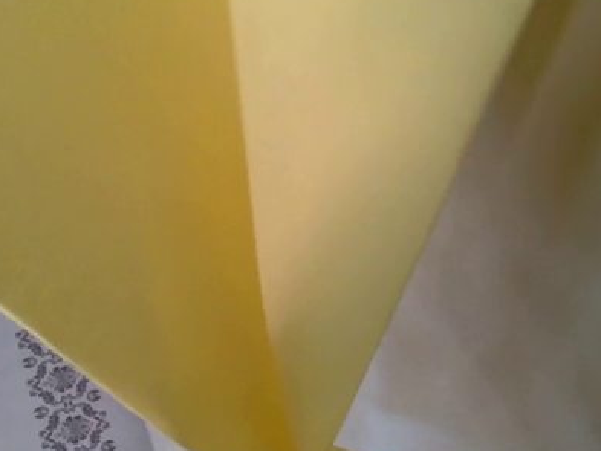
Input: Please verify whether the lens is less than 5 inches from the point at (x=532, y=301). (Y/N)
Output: Y
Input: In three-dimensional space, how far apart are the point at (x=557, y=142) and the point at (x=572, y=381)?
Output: about 1.3 inches
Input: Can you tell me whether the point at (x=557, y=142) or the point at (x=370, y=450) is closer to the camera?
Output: the point at (x=557, y=142)
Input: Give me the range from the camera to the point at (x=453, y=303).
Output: about 4.0 inches
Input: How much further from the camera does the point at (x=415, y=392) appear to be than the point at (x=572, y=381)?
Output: about 1.5 inches
